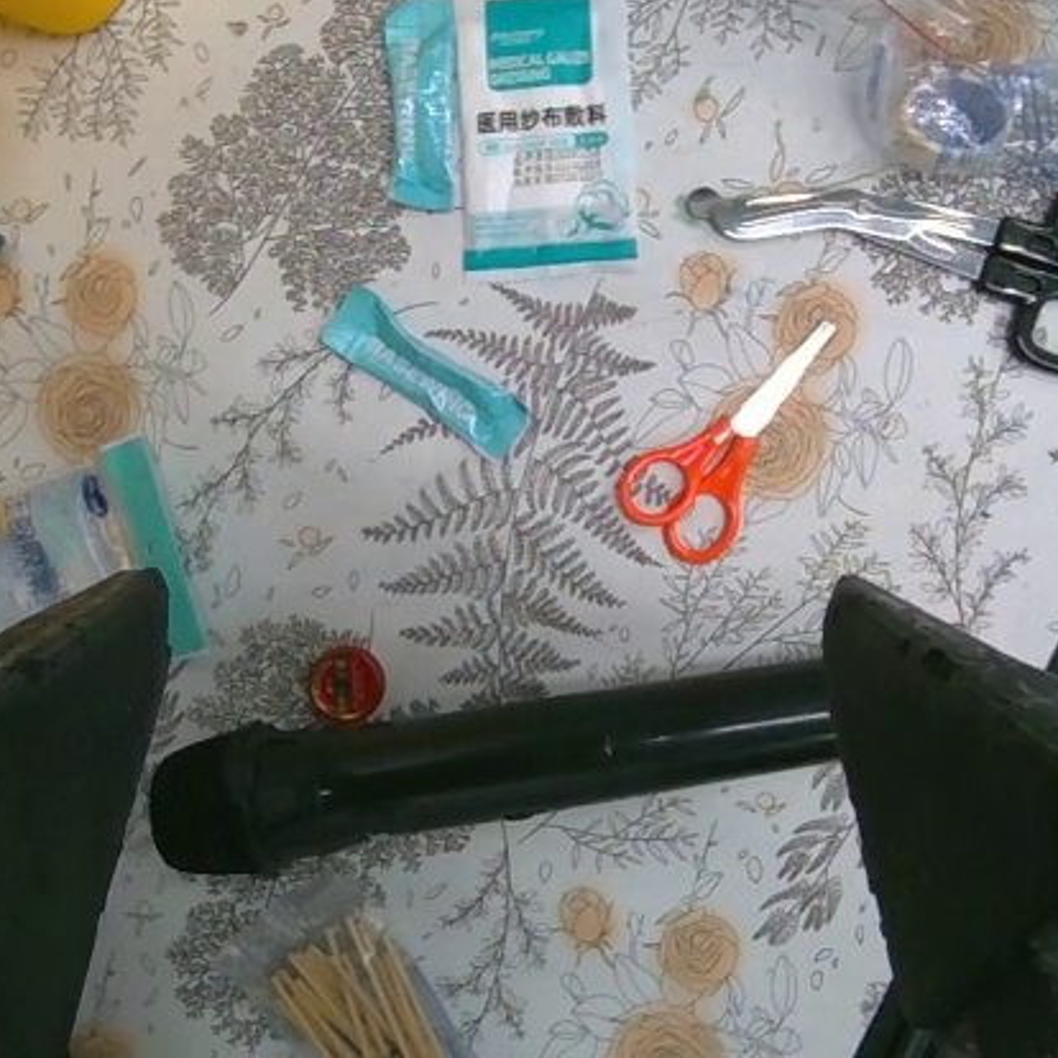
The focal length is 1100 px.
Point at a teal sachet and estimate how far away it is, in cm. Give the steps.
Position in the image: (428, 366)
Edge pixels: (338, 311), (519, 435)
Apparent size = √((519 − 338)² + (435 − 311)²) = 219 px
True size ≈ 7.5 cm
Depth = focal length × true size / apparent size = 1100 × 7.5 / 219 = 37.7 cm
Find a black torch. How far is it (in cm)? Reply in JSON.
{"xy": [509, 760], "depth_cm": 34.5}
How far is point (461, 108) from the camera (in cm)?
37.6
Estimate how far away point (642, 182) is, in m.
0.37
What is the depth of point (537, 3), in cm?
37.2
